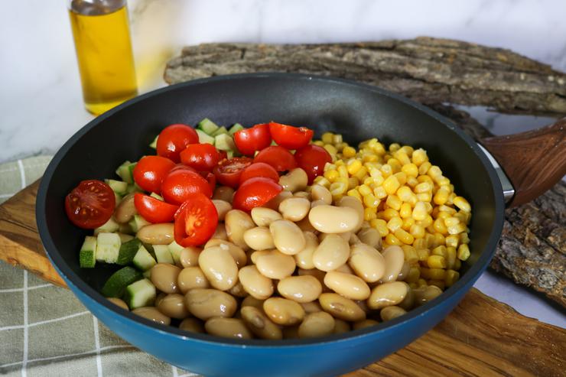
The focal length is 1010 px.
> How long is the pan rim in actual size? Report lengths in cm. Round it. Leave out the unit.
24
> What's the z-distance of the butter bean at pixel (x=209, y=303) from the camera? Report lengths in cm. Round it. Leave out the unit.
54
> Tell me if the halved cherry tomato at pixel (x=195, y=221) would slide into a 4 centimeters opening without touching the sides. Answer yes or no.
yes
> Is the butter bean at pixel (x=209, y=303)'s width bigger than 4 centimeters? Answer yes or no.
no
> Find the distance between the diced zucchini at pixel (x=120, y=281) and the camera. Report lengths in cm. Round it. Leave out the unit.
57
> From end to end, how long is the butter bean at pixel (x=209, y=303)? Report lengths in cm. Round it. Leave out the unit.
3
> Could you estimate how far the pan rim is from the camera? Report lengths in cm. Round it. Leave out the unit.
49
